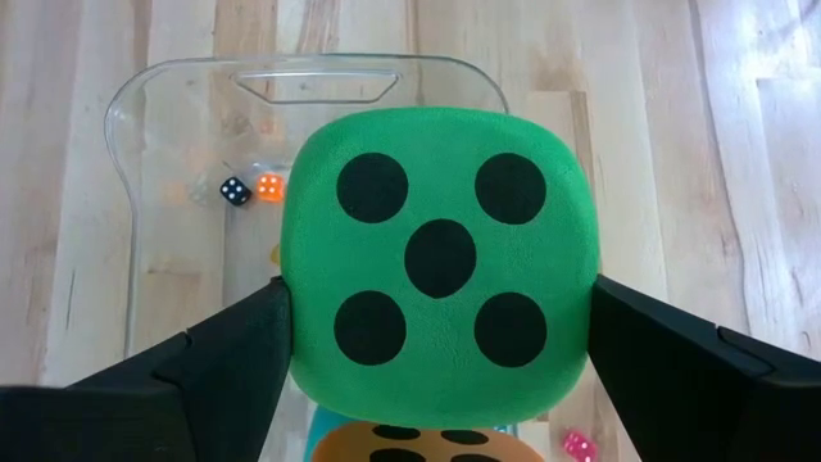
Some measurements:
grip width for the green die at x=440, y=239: 7.4 cm
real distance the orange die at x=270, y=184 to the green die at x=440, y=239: 20.4 cm
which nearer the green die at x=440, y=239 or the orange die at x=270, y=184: the green die
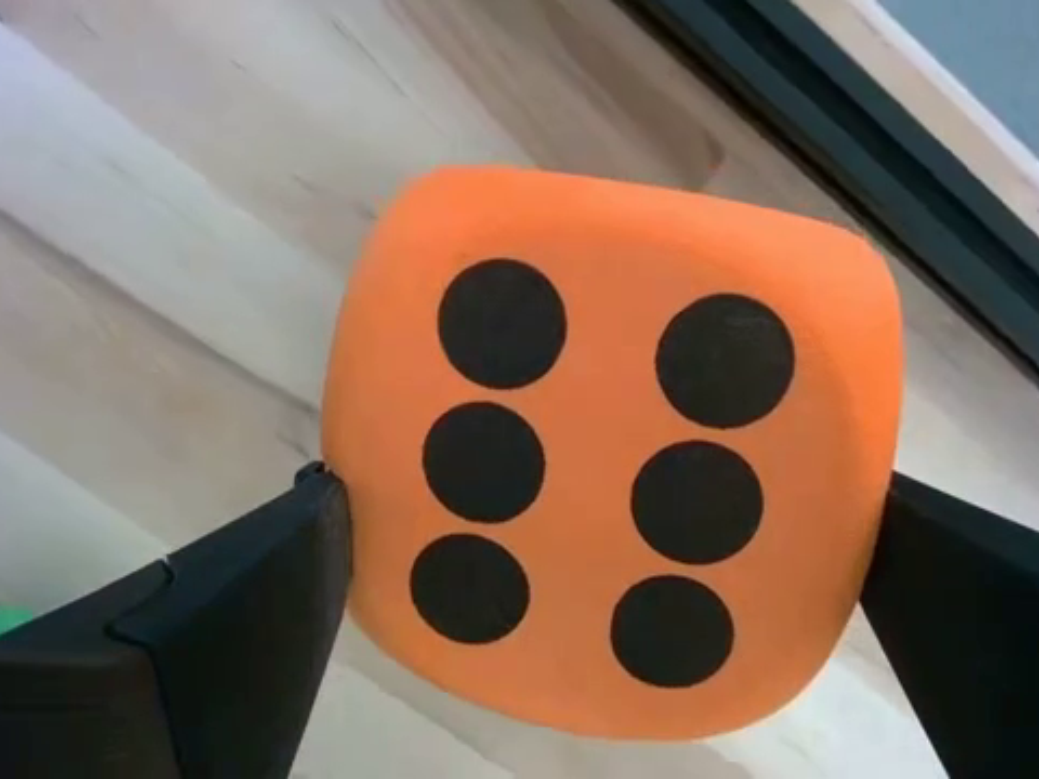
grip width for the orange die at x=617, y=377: 7.8 cm
